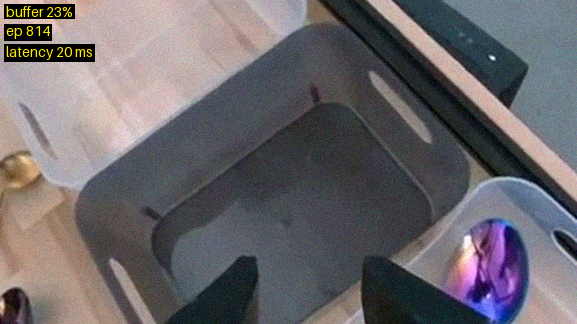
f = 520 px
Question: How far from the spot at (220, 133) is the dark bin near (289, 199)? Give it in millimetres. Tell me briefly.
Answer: Close to 66 mm.

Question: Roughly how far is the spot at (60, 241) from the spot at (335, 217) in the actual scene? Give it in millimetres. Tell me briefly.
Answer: approx 207 mm

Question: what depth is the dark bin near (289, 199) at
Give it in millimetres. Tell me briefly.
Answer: Roughly 364 mm.

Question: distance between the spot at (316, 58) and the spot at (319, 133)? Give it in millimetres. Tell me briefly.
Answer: roughly 60 mm

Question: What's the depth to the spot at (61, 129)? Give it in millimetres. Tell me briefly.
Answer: Looks like 419 mm.

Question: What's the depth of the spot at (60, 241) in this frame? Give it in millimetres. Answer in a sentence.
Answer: It's 384 mm away.

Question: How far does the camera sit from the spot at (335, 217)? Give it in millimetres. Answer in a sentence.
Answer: Its depth is about 354 mm.

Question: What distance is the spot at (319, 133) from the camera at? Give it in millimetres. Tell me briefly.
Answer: Somewhere near 376 mm.

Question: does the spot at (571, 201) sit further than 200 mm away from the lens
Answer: yes

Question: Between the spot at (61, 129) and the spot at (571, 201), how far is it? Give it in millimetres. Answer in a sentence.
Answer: That's roughly 372 mm.

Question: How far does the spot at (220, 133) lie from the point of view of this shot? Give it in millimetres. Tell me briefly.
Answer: Looks like 346 mm.

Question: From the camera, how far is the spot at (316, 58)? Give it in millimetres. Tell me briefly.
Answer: About 338 mm.

